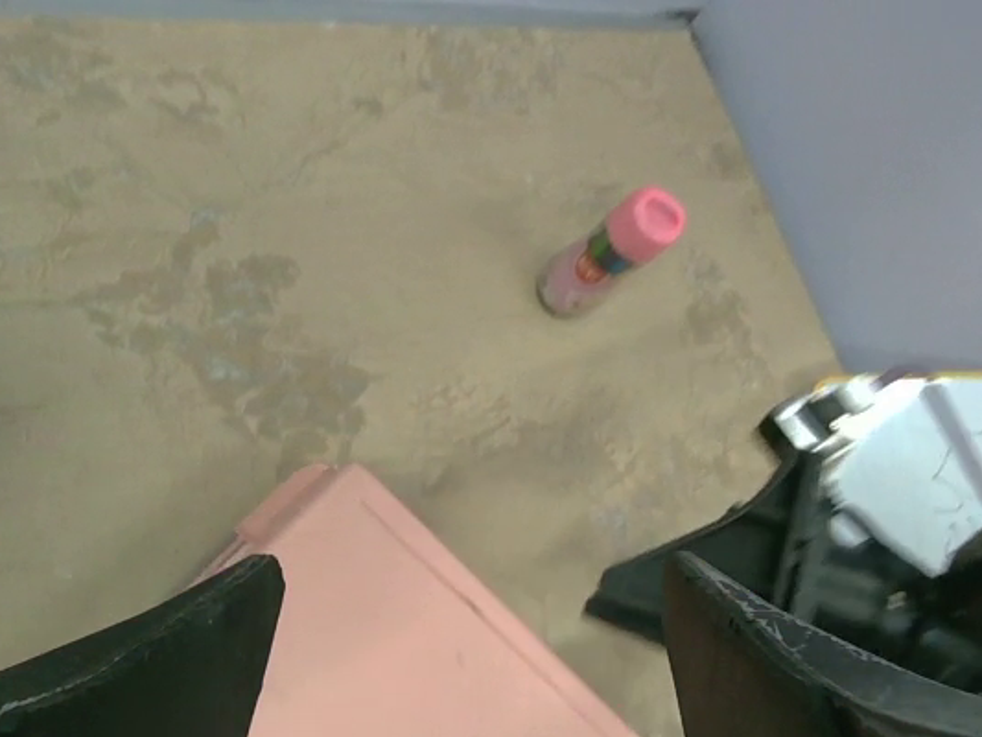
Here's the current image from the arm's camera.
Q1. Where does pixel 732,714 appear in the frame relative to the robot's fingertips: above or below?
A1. Below.

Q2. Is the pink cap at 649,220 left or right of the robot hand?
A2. Right.

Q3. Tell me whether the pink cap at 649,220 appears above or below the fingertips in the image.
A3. Above.

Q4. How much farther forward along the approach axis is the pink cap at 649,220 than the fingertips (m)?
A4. 0.333 m.

